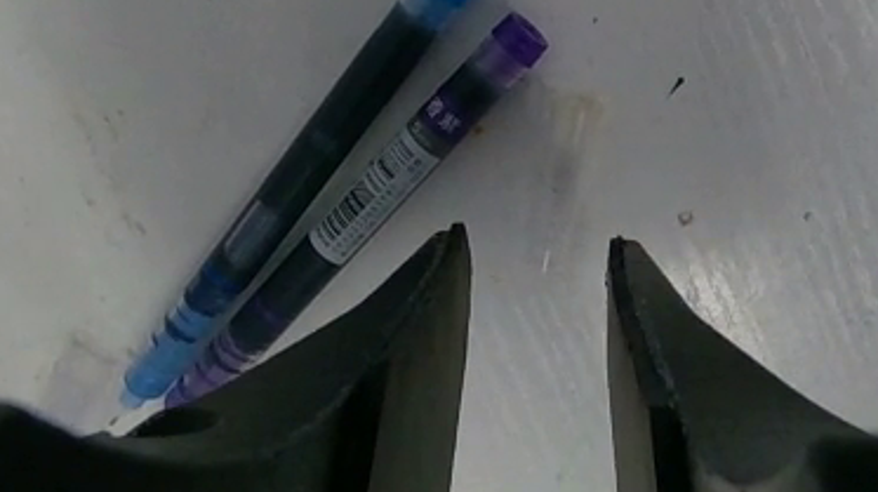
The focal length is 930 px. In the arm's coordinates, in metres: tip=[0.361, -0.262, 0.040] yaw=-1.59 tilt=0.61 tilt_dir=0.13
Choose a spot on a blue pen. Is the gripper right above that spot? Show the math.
Blue pen: at (403, 36)
Where the gripper would land: (561, 201)
Gap right in the image ~ -0.027 m
Gap up in the image ~ 0.031 m
Image right, in the arm's axes = (cos(yaw), sin(yaw)) = (cos(-1.59), sin(-1.59)) = (-0.019, -1.000)
Image up, in the arm's axes = (-sin(yaw), cos(yaw)) = (1.000, -0.019)
Move = gap right * image right + gap up * image up = -0.027 * (-0.019, -1.000) + 0.031 * (1.000, -0.019) = (0.032, 0.026) m
Goal = tip + move = (0.361, -0.262) + (0.032, 0.026) = (0.393, -0.236) m
Distance to move = sqrt(0.032**2 + 0.026**2) = 0.041 m
Lined up (within 0.02 m)? 0.041 >= 0.02, so no
